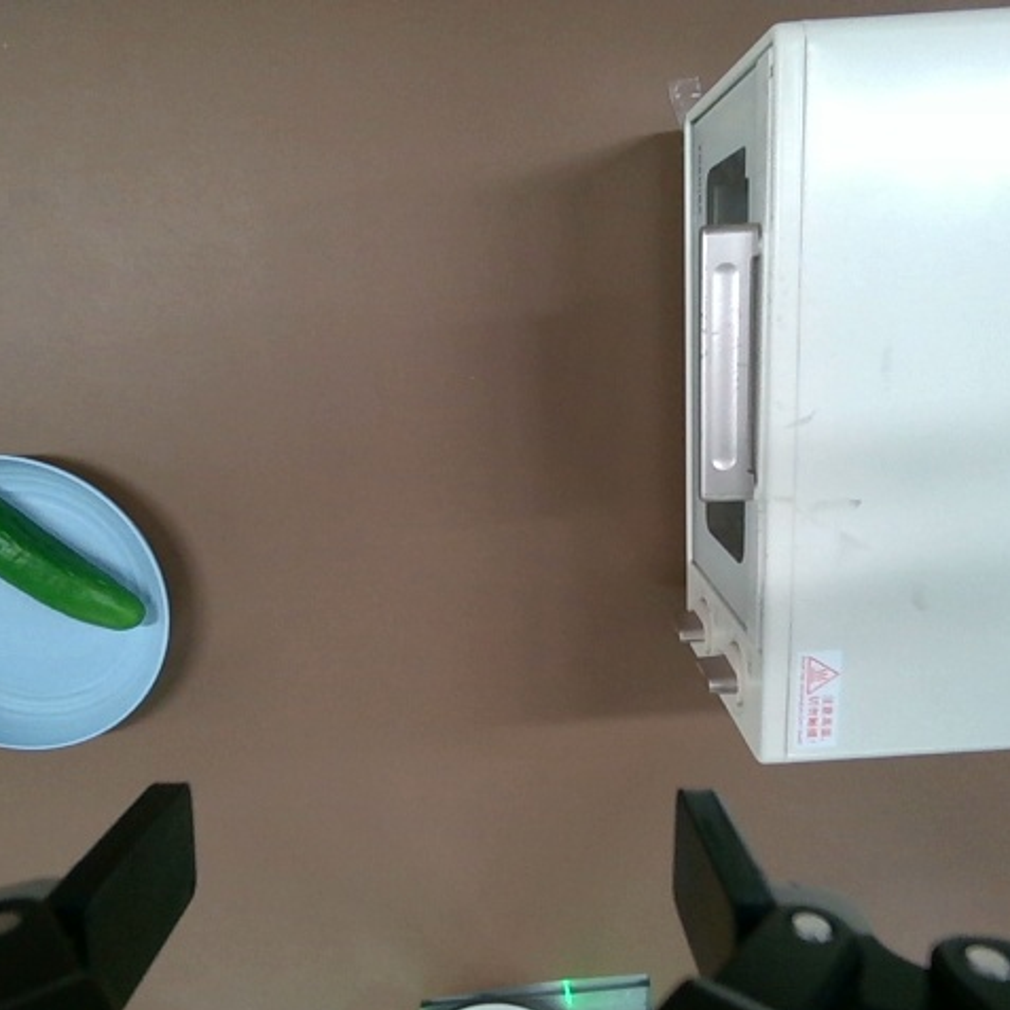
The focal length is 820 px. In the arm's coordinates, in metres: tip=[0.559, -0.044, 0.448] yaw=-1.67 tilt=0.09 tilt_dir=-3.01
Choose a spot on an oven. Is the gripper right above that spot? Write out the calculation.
Oven: at (958, 380)
Going straight down, the gripper lands at: (476, 449)
Offset right in the image ≈ 0.231 m
Offset up in the image ≈ 0.057 m
Image right, in the arm's axes = (cos(yaw), sin(yaw)) = (cos(-1.67), sin(-1.67)) = (-0.099, -0.995)
Image up, in the arm's axes = (-sin(yaw), cos(yaw)) = (0.995, -0.099)
Move = offset right × image right + offset up × image up = 0.231 × (-0.099, -0.995) + 0.057 × (0.995, -0.099) = (0.034, -0.235) m
Target = tip + move = (0.559, -0.044) + (0.034, -0.235) = (0.593, -0.279) m
Distance to move = √(0.034² + (-0.235)²) = 0.237 m
Lined up (within 0.02 m)? 0.237 ≥ 0.02, so no
